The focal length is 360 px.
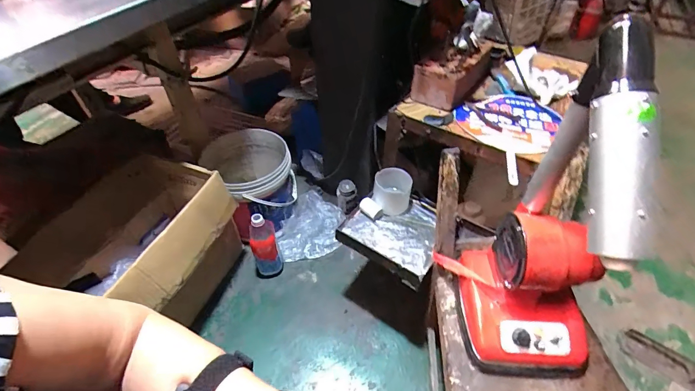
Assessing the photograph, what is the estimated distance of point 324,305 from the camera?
38.07 inches

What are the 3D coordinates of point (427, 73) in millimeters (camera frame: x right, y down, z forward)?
(170, -258, 752)

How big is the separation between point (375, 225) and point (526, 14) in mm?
1573

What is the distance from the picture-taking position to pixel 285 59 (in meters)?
1.514

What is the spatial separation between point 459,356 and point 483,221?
410 millimetres

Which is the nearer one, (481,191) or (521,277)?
(521,277)

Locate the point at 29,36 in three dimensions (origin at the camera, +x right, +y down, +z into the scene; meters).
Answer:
(-0.817, -0.409, 0.915)

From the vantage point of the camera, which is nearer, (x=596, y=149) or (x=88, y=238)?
(x=596, y=149)

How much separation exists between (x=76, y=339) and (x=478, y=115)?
75.5 cm

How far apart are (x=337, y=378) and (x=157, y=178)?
65.5 centimetres

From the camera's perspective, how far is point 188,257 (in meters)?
0.777

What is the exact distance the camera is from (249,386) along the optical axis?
0.302m

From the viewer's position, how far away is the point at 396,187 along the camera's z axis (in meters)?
0.843

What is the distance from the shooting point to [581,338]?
56.6 centimetres

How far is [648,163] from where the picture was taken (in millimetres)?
348

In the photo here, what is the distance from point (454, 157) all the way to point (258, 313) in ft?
2.194

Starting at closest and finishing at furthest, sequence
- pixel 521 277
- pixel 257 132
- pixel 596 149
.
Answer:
pixel 596 149
pixel 521 277
pixel 257 132

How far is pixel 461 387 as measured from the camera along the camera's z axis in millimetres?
577

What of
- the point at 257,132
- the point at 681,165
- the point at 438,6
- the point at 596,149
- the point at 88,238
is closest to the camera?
the point at 596,149

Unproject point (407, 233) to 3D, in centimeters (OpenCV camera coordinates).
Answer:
(13.8, 8.6, 81.5)

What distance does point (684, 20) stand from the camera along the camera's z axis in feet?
6.460

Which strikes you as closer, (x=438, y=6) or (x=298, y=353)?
(x=438, y=6)

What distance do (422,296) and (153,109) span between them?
4.816 feet
